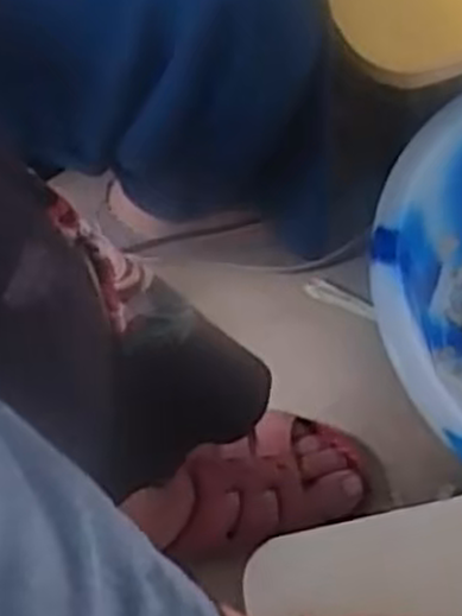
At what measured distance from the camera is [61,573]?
0.801 ft

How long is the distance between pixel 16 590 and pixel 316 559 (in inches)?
7.02

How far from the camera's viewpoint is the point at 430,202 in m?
0.672

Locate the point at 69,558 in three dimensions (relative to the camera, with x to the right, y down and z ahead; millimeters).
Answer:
(-42, 65, 248)

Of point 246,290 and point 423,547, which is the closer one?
point 423,547

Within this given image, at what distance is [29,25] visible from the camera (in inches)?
16.74

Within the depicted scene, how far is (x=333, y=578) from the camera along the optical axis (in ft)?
1.241

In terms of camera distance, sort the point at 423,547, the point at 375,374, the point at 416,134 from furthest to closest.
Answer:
1. the point at 375,374
2. the point at 416,134
3. the point at 423,547

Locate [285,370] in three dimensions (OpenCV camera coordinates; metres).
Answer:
(0.042, 0.048, 0.705)

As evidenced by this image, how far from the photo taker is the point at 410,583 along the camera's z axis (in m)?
0.373

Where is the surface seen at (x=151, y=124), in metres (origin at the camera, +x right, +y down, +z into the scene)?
(-0.038, -0.089, 0.439)

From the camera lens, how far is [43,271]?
288mm

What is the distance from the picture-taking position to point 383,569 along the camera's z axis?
1.241ft

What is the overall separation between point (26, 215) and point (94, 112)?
0.517 feet

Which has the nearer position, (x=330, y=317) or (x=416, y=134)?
(x=416, y=134)

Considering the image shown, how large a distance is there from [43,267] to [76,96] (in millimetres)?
183

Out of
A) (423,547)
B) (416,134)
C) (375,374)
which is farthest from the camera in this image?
(375,374)

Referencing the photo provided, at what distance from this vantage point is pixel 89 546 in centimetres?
25.5

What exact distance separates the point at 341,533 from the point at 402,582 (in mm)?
31

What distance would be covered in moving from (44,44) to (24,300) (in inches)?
7.52

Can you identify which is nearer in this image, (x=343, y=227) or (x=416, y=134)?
(x=416, y=134)

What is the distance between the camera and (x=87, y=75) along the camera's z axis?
0.431 metres

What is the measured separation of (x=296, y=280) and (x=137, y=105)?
13.29 inches
